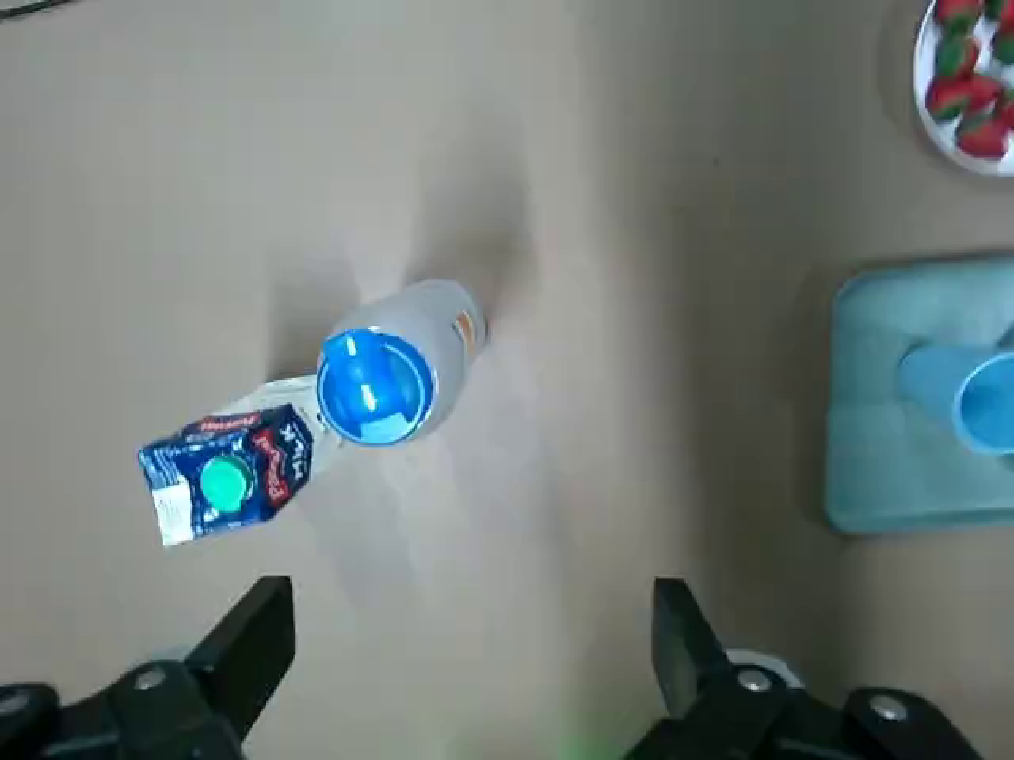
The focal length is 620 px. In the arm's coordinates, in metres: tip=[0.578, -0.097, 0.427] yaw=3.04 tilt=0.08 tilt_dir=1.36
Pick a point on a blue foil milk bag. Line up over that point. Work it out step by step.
Blue foil milk bag: at (224, 474)
Spot straight below the gripper: (512, 349)
Error right in the picture: about -0.190 m
Error up in the picture: about -0.057 m
Picture right, in the arm's axes = (cos(yaw), sin(yaw)) = (cos(3.04), sin(3.04)) = (-0.995, 0.101)
Picture up, in the arm's axes = (-sin(yaw), cos(yaw)) = (-0.101, -0.995)
Move = error right * picture right + error up * picture up = -0.190 * (-0.995, 0.101) + (-0.057) * (-0.101, -0.995) = (0.195, 0.038) m
Target = tip + move = (0.578, -0.097) + (0.195, 0.038) = (0.773, -0.059) m
Distance to move = sqrt(0.195^2 + 0.038^2) = 0.199 m
Already lined up (within 0.02 m)? 0.199 >= 0.02, so no
